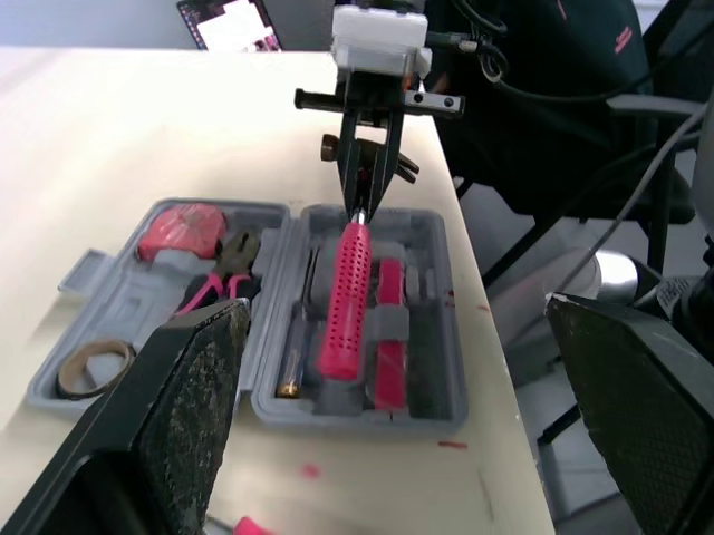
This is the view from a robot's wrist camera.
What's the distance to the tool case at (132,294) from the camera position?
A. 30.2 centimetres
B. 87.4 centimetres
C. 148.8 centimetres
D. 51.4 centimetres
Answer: A
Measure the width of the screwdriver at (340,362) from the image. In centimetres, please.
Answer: 2.0 centimetres
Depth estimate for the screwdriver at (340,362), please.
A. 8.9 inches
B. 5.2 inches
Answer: A
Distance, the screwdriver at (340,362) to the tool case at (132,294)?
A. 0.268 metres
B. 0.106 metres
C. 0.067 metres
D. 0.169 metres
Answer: D
